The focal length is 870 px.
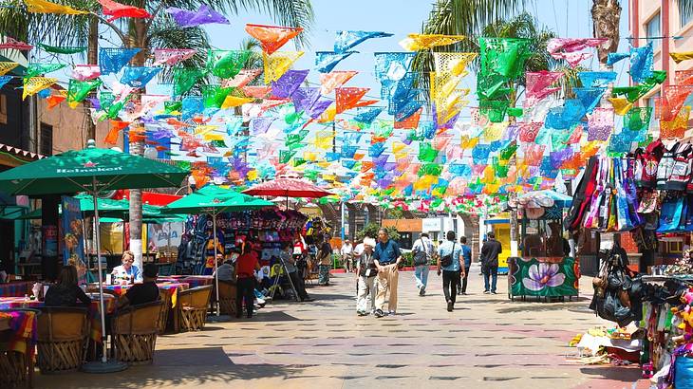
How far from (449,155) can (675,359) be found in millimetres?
17565

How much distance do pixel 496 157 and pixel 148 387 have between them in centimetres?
1919

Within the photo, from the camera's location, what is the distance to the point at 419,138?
71.4 ft

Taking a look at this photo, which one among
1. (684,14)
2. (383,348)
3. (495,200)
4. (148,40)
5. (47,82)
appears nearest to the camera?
(383,348)

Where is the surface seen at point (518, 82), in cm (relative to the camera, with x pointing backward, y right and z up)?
(-2934, 583, 381)

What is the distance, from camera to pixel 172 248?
4109 cm

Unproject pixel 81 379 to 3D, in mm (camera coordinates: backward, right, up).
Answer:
(-10117, -3095, -2154)

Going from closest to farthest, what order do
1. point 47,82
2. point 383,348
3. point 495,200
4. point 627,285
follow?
point 627,285, point 383,348, point 47,82, point 495,200

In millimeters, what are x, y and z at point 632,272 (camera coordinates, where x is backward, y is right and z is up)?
(-10242, 3380, -925)

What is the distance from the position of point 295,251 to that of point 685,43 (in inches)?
574

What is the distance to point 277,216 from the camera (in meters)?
22.0

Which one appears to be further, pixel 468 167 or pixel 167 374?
pixel 468 167

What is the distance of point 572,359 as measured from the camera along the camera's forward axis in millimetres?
11375

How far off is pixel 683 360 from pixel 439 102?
8.79 meters

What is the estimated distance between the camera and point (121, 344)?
35.6ft

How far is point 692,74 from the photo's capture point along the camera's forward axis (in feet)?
47.8

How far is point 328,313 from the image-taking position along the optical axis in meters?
18.5

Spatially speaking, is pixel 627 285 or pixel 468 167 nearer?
pixel 627 285

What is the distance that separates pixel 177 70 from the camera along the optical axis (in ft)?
54.7

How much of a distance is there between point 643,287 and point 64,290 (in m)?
6.68

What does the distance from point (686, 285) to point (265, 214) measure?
14262mm

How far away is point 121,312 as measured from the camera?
10812 mm

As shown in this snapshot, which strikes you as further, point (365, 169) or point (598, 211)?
point (365, 169)
